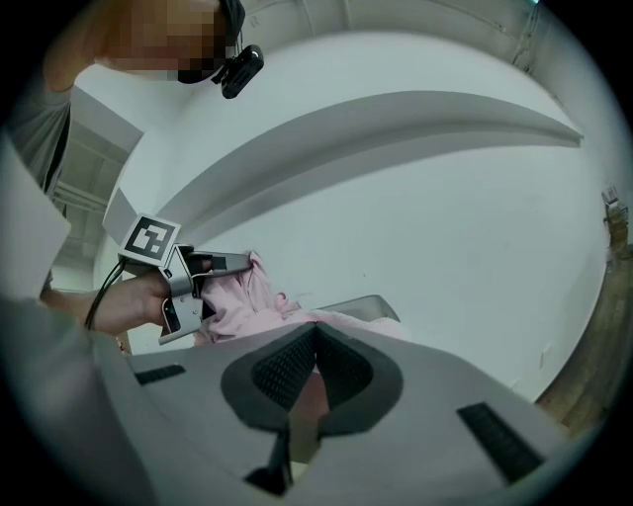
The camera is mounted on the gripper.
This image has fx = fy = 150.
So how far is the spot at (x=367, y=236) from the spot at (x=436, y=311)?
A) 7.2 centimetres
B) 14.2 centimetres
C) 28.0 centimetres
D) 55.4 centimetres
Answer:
C
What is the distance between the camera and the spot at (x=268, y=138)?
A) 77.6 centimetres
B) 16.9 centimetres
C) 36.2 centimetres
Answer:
C
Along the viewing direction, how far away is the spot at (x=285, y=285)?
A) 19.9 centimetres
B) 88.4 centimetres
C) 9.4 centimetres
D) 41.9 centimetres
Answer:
D
